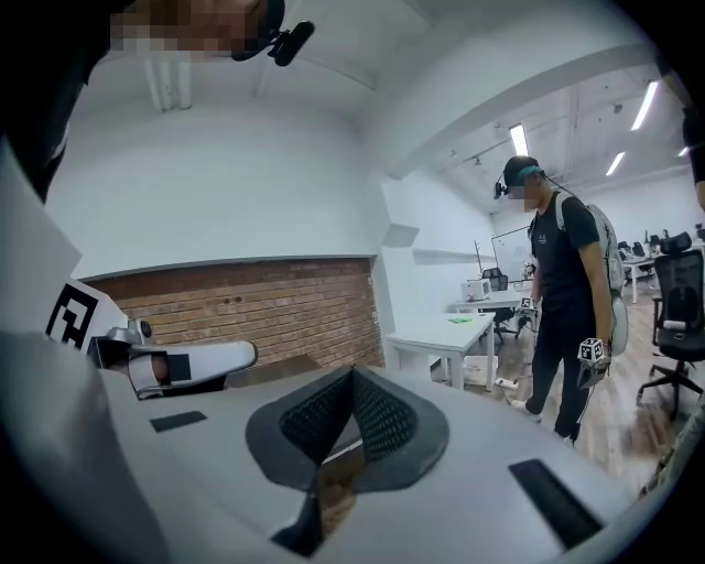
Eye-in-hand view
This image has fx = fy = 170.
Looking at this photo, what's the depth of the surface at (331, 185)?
1.202 meters
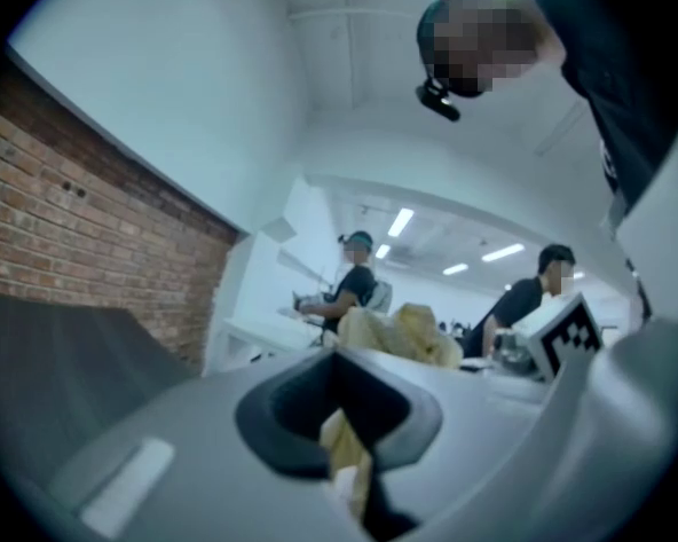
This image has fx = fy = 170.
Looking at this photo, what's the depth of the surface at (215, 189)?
0.772 meters
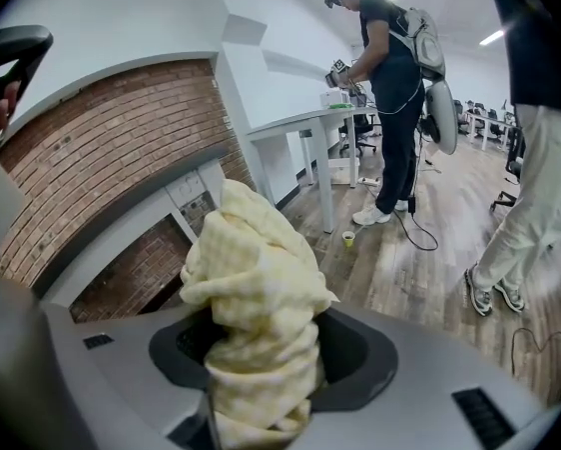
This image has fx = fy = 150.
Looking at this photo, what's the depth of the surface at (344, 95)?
1.591 meters
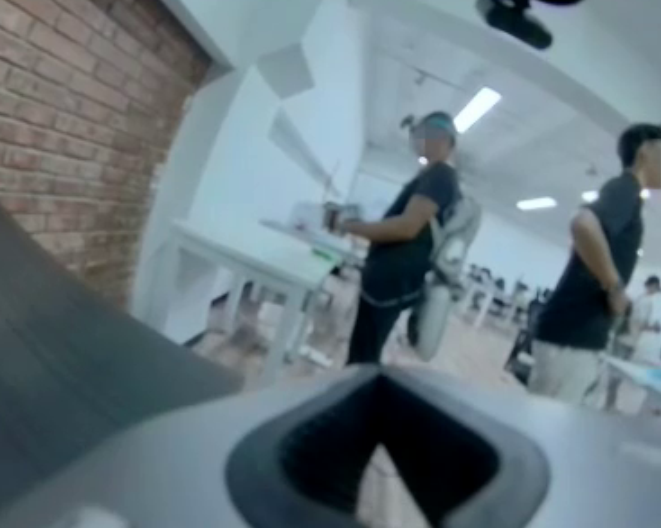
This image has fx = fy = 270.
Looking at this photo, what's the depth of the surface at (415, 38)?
2.168 meters
